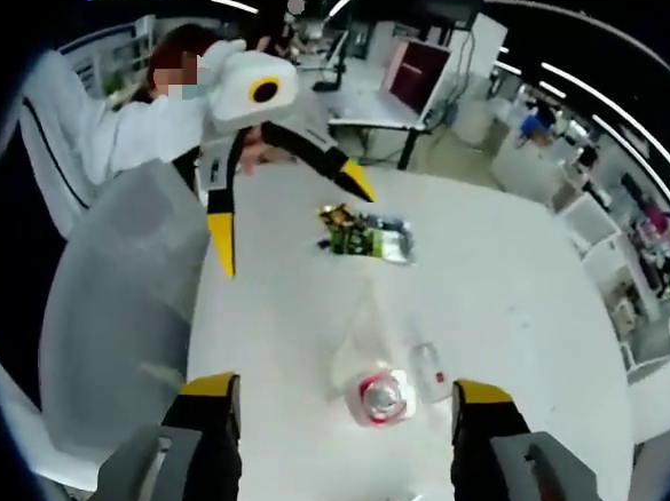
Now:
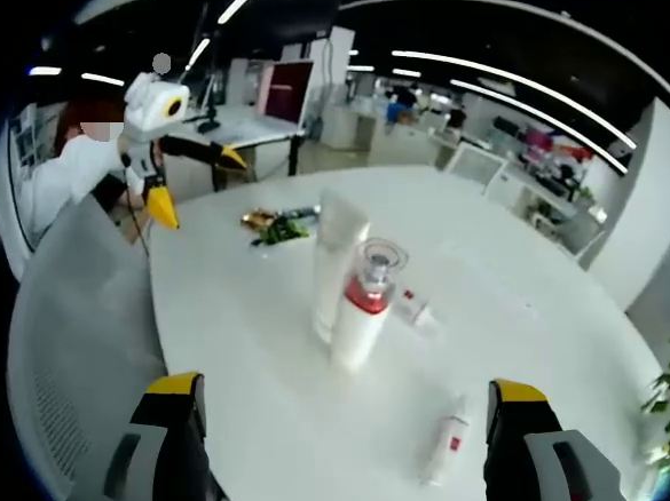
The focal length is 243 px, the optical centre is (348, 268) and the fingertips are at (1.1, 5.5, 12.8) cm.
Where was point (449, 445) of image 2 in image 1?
out of view
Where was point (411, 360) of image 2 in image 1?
[399, 437]
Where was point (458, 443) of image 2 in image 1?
out of view
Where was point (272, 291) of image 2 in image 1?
[313, 310]
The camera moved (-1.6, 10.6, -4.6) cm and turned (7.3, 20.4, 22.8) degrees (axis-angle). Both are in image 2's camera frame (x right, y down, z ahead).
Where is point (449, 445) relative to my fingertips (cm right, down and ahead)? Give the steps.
Match in image 1: out of view, so can't triangulate
Estimated depth: about 18.9 cm
Right of the camera: about 10.6 cm
Down from the camera: about 18.7 cm
From the fingertips = (right, down, depth) - fingertips = (10.6, 18.7, 18.9) - (1.1, 5.5, 12.8) = (9.5, 13.2, 6.1) cm
Is that point where the fingertips would close? no
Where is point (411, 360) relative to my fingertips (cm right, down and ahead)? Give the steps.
Match in image 1: (399, 437)
Lens distortion: too large to triangulate
Estimated depth: about 29.9 cm
Right of the camera: about 8.5 cm
Down from the camera: about 12.2 cm
From the fingertips = (right, down, depth) - fingertips = (8.5, 12.2, 29.9) - (1.1, 5.5, 12.8) = (7.4, 6.7, 17.1) cm
Is that point where the fingertips would close? no
